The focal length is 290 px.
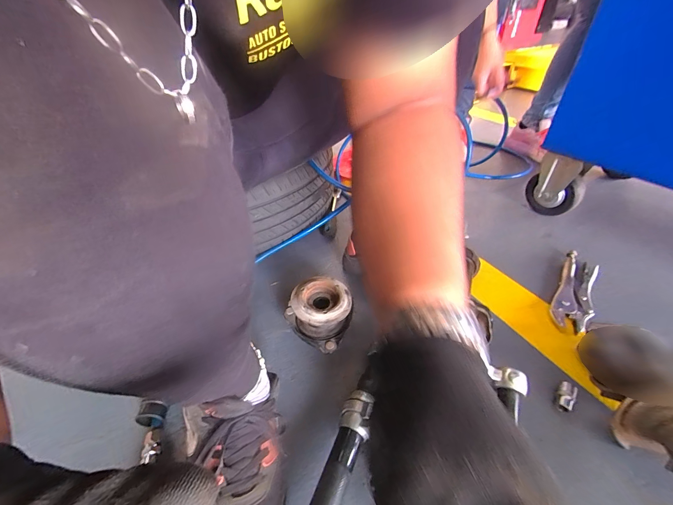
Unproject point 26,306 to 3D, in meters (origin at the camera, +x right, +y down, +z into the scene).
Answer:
(-0.114, 0.020, 0.106)

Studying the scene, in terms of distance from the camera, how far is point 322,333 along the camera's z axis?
1.612 ft

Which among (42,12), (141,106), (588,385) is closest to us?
(42,12)

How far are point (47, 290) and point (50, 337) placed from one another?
2.9 centimetres

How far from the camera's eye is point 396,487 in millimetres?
101

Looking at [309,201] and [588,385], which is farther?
[309,201]

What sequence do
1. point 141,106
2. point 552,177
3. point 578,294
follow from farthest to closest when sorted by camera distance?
1. point 552,177
2. point 578,294
3. point 141,106

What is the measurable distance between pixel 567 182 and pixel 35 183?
0.927 metres

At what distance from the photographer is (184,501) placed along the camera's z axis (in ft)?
0.333

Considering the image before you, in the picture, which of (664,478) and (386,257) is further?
(664,478)

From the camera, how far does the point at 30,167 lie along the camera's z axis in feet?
0.282

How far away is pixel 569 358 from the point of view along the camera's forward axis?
46.1 cm

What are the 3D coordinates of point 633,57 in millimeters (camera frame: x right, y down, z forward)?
(424, -278, 414)

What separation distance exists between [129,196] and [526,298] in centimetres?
66.3

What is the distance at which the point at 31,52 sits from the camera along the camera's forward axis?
0.080 meters

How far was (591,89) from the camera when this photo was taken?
0.515 metres

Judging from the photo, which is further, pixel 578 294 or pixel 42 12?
pixel 578 294

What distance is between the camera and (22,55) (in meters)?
0.079

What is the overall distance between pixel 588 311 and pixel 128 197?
0.692 metres

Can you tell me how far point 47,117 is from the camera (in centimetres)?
8.5

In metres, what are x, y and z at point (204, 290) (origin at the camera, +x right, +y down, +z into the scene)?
(-0.077, 0.022, 0.168)

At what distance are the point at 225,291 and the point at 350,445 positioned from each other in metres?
0.280
